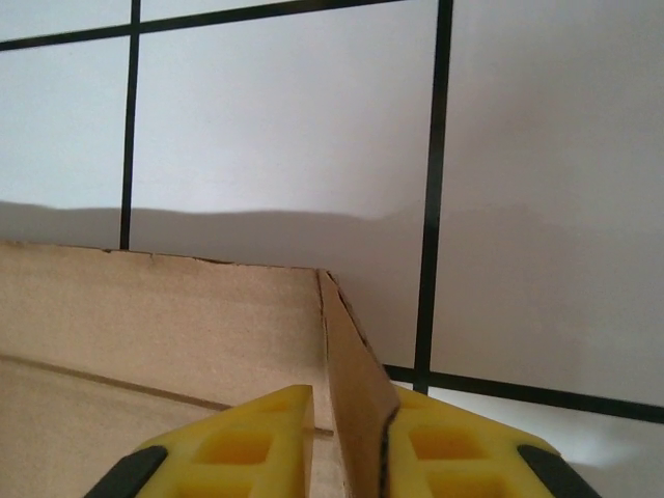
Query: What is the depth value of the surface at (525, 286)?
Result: It's roughly 3.9 inches from the lens.
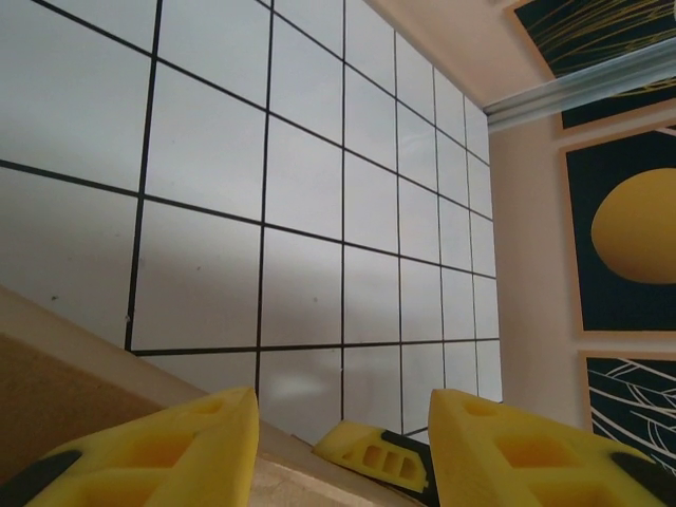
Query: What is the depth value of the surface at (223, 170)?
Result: It's roughly 12.6 inches from the lens.
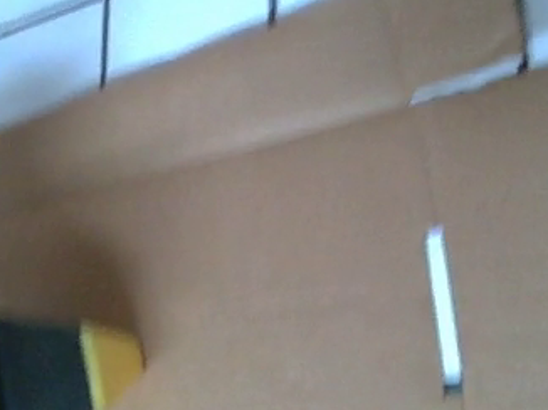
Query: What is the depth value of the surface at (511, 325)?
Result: It's roughly 9.0 inches from the lens.
